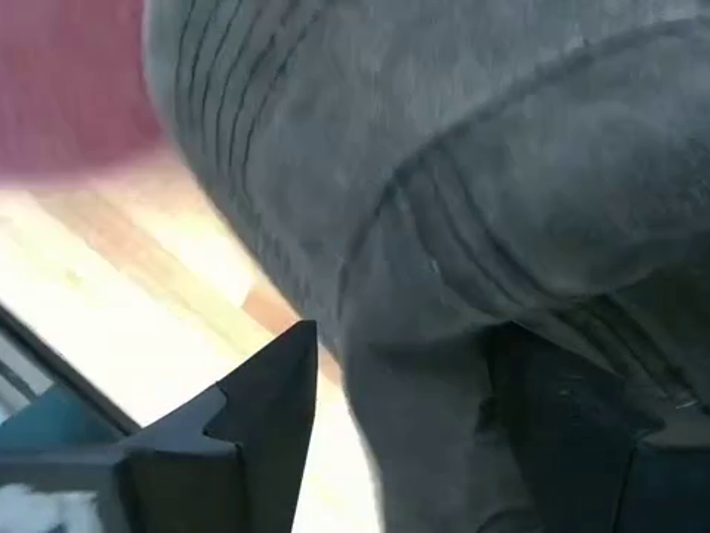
> Work out how far the grey hat near (516, 165) is from the camera's viewpoint. Report lengths in m. Leave out the unit.
0.077
> Find the real distance, not the image one, between point (212, 236) and the grey hat near (516, 165). Report lengths in m. Leave out the unit.
0.124
> What distance separates point (404, 424) from point (369, 258)? Report lengths in m. Leave out the unit.
0.036
> Point (337, 295) is less than 0.2 meters from camera, true? True or false?
true
